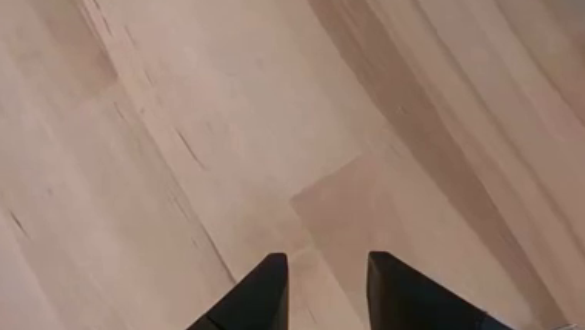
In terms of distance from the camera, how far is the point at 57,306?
0.261 metres

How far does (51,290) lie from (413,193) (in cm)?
20.0

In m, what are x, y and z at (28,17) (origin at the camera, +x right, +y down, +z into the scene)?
(-0.148, -0.082, 0.279)

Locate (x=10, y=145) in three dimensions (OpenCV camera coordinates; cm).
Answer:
(-15.5, -1.0, 27.1)

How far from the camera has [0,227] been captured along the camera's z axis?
26.6cm

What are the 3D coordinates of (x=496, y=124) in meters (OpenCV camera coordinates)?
(0.110, -0.022, 0.271)

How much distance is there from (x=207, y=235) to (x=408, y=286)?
0.192 meters

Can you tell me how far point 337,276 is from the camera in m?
0.262

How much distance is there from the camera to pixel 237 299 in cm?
7.9

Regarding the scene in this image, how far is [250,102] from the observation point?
10.75 inches

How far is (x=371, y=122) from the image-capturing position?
272 millimetres

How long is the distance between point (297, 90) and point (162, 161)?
83mm

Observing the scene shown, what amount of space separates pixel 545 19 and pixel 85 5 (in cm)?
25.5

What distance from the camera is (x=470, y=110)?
27.2 centimetres

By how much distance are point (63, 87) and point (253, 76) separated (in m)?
0.105

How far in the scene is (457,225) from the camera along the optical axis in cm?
26.5

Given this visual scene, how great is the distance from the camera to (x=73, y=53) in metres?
0.277

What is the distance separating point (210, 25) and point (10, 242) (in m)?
0.161
